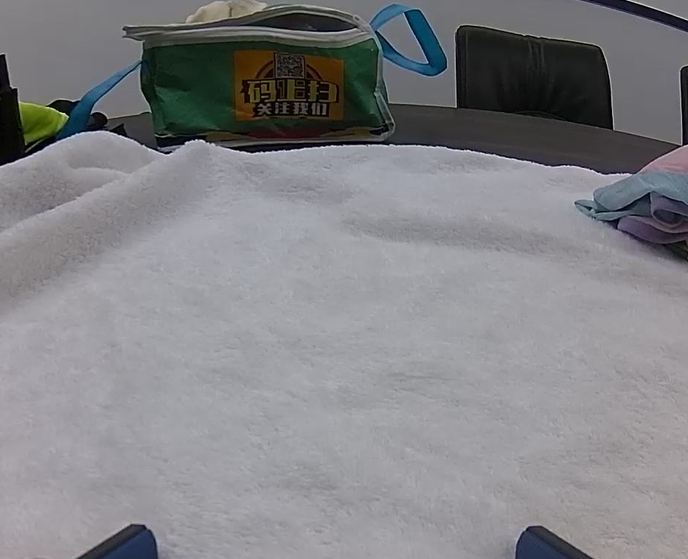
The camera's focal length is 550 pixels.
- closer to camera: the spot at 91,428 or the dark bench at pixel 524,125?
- The spot at 91,428
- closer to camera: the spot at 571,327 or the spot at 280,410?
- The spot at 280,410
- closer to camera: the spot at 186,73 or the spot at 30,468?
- The spot at 30,468
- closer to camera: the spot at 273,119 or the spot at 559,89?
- The spot at 273,119
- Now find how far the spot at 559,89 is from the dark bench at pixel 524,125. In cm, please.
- Around 84.9 cm
